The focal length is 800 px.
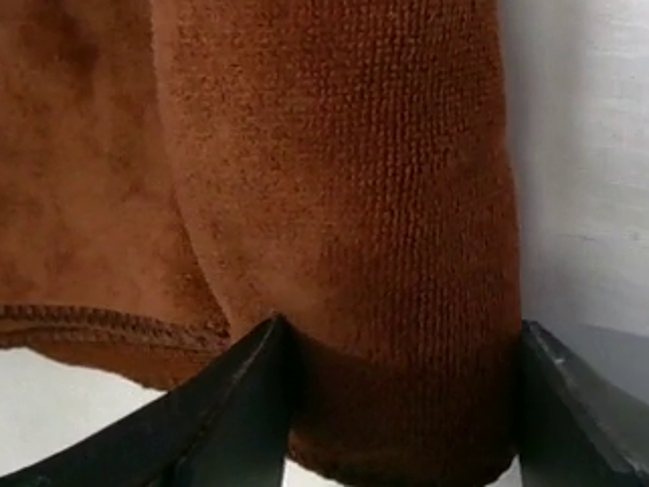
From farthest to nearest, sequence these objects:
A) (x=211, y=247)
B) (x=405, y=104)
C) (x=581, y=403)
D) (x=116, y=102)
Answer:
(x=116, y=102), (x=211, y=247), (x=405, y=104), (x=581, y=403)

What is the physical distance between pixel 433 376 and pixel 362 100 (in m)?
0.047

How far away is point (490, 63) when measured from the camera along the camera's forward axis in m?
0.126

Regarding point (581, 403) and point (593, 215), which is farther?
point (593, 215)

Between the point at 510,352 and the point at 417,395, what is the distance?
0.018 meters

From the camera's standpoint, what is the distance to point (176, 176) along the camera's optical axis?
0.144 m

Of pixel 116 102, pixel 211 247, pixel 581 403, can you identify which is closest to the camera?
pixel 581 403

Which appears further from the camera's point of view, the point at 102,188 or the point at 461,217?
the point at 102,188

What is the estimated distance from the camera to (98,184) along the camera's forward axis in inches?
7.57

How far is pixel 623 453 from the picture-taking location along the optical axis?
8.3 centimetres

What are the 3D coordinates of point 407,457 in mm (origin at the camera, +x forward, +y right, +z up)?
(138, 15, -37)

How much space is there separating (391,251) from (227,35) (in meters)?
0.042

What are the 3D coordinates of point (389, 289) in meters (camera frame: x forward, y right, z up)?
(0.127, 0.011, -0.007)

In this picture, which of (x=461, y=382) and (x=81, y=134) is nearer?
(x=461, y=382)

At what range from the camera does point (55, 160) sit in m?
0.199

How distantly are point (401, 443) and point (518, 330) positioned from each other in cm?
2.8

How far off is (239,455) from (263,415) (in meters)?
0.015

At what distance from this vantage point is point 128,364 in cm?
20.1

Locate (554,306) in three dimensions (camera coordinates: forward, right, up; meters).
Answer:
(0.145, 0.043, -0.012)

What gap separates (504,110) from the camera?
0.430 ft

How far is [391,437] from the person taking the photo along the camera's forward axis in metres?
0.137

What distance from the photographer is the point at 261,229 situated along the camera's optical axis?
13.3 cm

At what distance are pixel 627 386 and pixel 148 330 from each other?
0.353ft
